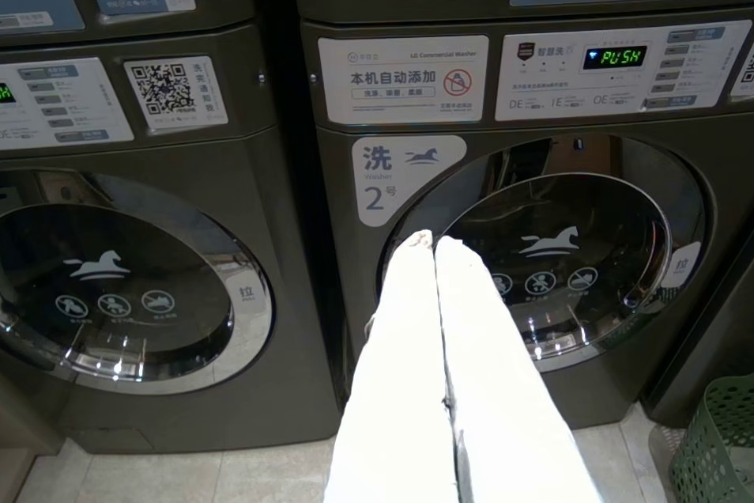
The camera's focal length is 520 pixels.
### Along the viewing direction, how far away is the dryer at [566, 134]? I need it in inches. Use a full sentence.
The distance from the camera to the dryer at [566, 134] is 26.8 inches.

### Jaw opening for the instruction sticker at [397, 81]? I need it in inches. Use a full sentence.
The width across the instruction sticker at [397, 81] works out to 4.0 inches.

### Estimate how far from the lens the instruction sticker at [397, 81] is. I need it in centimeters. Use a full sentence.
The instruction sticker at [397, 81] has a depth from the camera of 62.4 centimeters.

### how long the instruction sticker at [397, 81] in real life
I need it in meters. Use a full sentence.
In the real world, the longest dimension of the instruction sticker at [397, 81] is about 0.194 meters.

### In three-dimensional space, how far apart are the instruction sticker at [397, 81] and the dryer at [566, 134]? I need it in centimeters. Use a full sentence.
From the instruction sticker at [397, 81] to the dryer at [566, 134] it is 23.4 centimeters.

